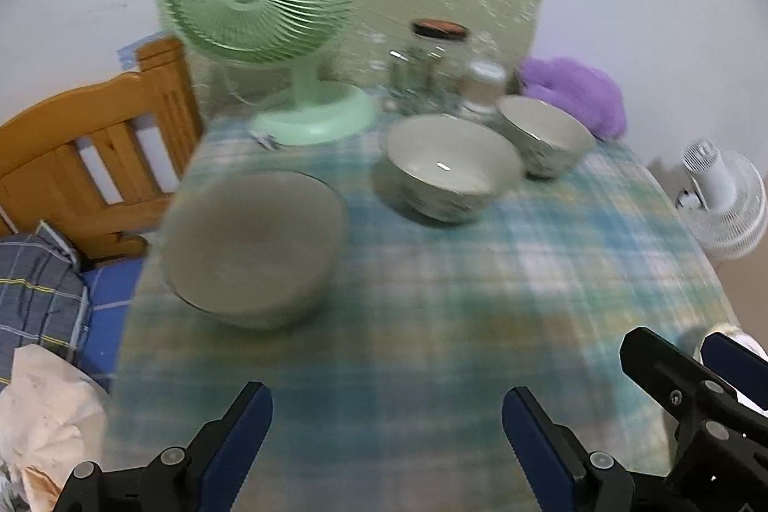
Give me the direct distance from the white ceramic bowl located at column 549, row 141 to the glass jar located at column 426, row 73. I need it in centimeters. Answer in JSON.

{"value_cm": 18.0}

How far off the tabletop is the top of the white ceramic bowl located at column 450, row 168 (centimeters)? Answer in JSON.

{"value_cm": 6.8}

